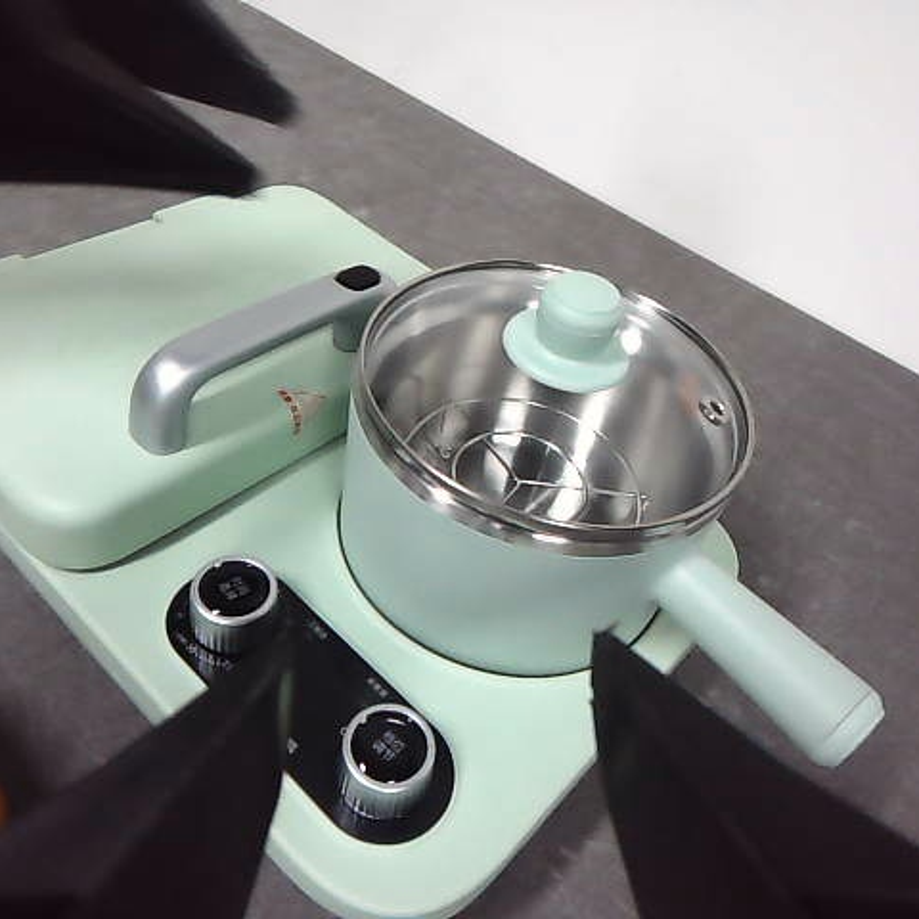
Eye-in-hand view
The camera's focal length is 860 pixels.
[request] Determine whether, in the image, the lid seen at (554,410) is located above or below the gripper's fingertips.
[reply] Above.
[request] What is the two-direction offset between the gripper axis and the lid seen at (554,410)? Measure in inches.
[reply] Right: 1.8 in, down: 1.3 in.
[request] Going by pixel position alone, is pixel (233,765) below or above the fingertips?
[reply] Below.
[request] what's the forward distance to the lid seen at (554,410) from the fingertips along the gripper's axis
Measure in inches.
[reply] 8.6 in.
